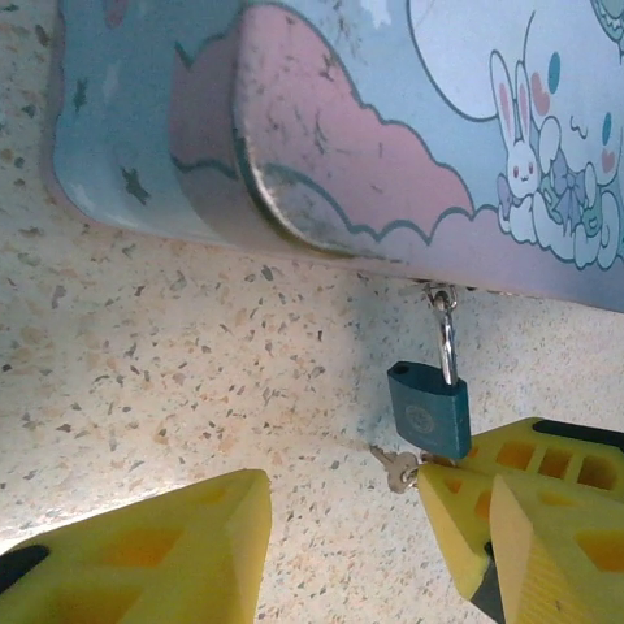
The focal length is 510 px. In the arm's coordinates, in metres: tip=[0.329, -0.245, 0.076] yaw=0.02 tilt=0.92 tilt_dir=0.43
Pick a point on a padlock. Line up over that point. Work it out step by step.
Padlock: at (429, 410)
Where the gripper would land: (194, 416)
Offset right in the picture ≈ 0.050 m
Offset up in the picture ≈ -0.002 m
Picture right, in the arm's axes = (cos(yaw), sin(yaw)) = (cos(0.02), sin(0.02)) = (1.000, 0.020)
Picture up, in the arm's axes = (-sin(yaw), cos(yaw)) = (-0.020, 1.000)
Move = offset right × picture right + offset up × picture up = 0.050 × (1.000, 0.020) + (-0.002) × (-0.020, 1.000) = (0.050, -0.001) m
New position = tip + move = (0.329, -0.245) + (0.050, -0.001) = (0.379, -0.246) m
Length of the move = √(0.050² + (-0.001)²) = 0.050 m
Lined up before moving (within 0.02 m)? 0.050 ≥ 0.02, so no
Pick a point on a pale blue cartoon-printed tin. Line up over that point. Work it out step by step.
Pale blue cartoon-printed tin: at (479, 117)
Where the gripper would land: (194, 416)
Offset right in the picture ≈ 0.013 m
Offset up in the picture ≈ 0.068 m
Picture right, in the arm's axes = (cos(yaw), sin(yaw)) = (cos(0.02), sin(0.02)) = (1.000, 0.020)
Picture up, in the arm's axes = (-sin(yaw), cos(yaw)) = (-0.020, 1.000)
Move = offset right × picture right + offset up × picture up = 0.013 × (1.000, 0.020) + 0.068 × (-0.020, 1.000) = (0.012, 0.068) m
New position = tip + move = (0.329, -0.245) + (0.012, 0.068) = (0.341, -0.177) m
Length of the move = √(0.012² + 0.068²) = 0.069 m
Lined up before moving (within 0.02 m)? 0.069 ≥ 0.02, so no
